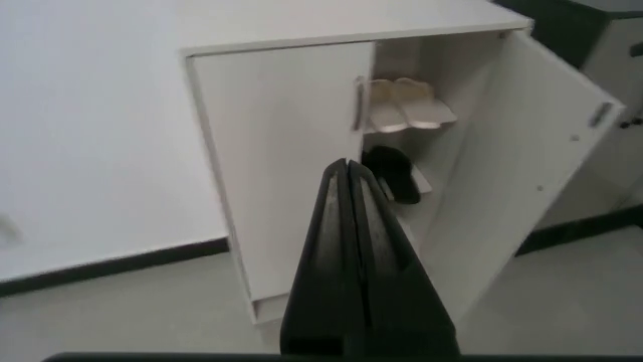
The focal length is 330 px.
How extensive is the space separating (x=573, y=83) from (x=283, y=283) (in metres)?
0.618

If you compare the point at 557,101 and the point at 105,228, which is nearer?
the point at 557,101

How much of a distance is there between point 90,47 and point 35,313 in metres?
0.723

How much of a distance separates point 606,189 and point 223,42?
1087 mm

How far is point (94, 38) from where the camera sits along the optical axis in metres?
0.559

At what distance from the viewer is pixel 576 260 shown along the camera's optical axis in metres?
1.032

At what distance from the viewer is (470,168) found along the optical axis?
2.116 ft

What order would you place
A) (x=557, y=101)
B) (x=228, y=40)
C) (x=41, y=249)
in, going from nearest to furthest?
(x=228, y=40) < (x=557, y=101) < (x=41, y=249)

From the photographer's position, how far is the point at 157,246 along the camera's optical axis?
3.026 feet

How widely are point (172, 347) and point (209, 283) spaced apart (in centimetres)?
17.8

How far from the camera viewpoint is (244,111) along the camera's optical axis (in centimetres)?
42.0

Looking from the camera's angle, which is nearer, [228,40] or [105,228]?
[228,40]

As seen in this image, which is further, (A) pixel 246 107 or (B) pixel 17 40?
(B) pixel 17 40

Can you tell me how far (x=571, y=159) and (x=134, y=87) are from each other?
2.407 feet

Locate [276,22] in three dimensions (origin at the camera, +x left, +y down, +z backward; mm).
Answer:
(52, -197, -401)

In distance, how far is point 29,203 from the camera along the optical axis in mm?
730

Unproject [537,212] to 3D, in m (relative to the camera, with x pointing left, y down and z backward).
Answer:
(-0.347, 0.044, -0.523)

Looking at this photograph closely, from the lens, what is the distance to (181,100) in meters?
0.656

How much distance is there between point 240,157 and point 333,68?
175 millimetres

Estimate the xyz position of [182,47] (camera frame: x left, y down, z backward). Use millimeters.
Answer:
(145, -145, -349)

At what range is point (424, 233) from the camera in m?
0.869

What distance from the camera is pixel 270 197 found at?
0.539 metres

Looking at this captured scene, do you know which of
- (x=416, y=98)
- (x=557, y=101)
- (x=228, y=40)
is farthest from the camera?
(x=416, y=98)
